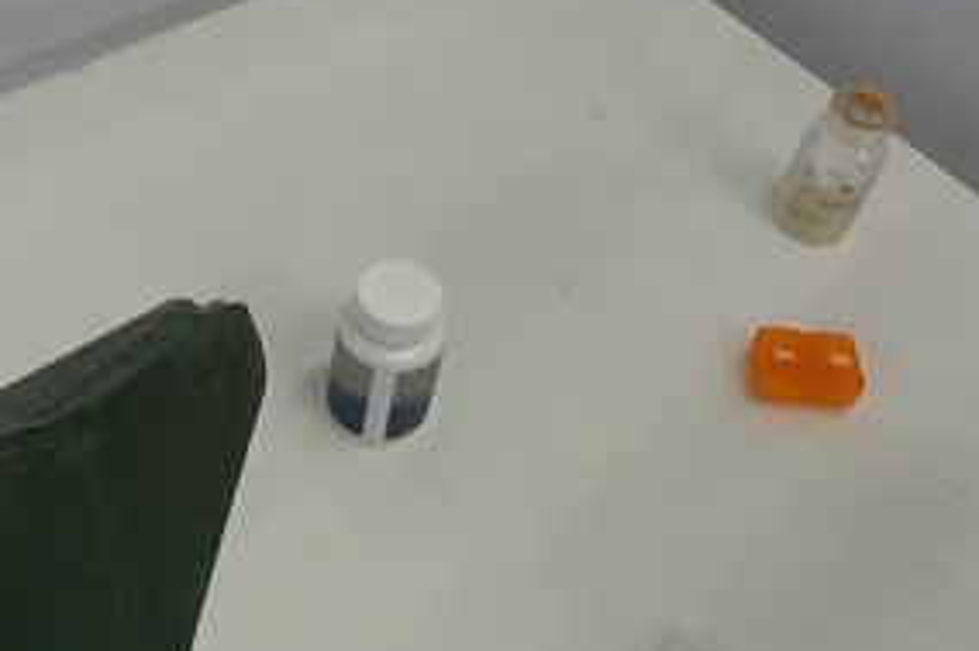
From the look of it, the bottle at (394, 328) is 59.8 centimetres from the camera.
A gripper closing on the bottle at (394, 328) needs an opening of about 4.8 centimetres.
